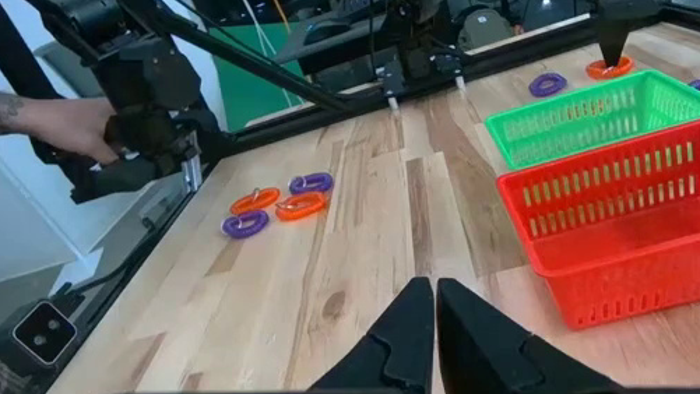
(1) How far is the point at (343, 343) from where the picture was taken?
Solution: ~12.4 inches.
(2) Given 20 inches, is the red basket at (668, 217) nearer the camera than that? Return a boolean.
Solution: True
(3) What's the z-distance of the point at (486, 284) from the camera?
Solution: ~12.3 inches.
(4) Which of the two, the point at (351, 327) or the point at (454, 118), is further from the camera?
Solution: The point at (454, 118).
(5) Give the depth of the point at (194, 206) relative to the camera.
Solution: ~25.3 inches.
(6) Please tell me whether the point at (257, 140) or the point at (9, 165) is farther from the camera.
Solution: The point at (9, 165).
(7) how far between the red basket at (668, 217) and the point at (194, 206)
Solution: ~21.9 inches.
